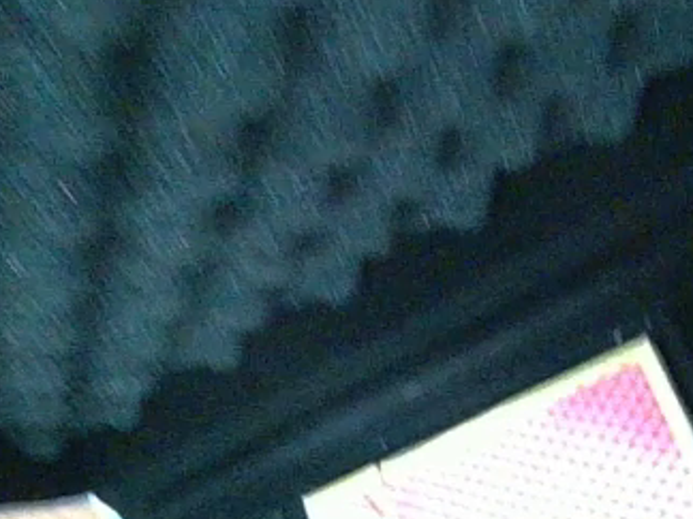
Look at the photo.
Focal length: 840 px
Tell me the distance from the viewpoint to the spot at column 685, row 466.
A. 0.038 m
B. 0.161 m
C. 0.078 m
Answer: B. 0.161 m
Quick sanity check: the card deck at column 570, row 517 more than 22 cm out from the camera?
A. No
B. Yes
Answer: A. No
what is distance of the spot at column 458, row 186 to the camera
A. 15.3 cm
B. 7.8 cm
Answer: A. 15.3 cm
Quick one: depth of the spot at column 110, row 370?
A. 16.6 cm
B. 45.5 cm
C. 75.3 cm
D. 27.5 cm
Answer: A. 16.6 cm
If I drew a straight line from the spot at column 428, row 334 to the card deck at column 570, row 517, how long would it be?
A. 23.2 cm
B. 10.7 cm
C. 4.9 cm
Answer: C. 4.9 cm
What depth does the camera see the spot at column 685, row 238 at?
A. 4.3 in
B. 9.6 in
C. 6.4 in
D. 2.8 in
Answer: C. 6.4 in
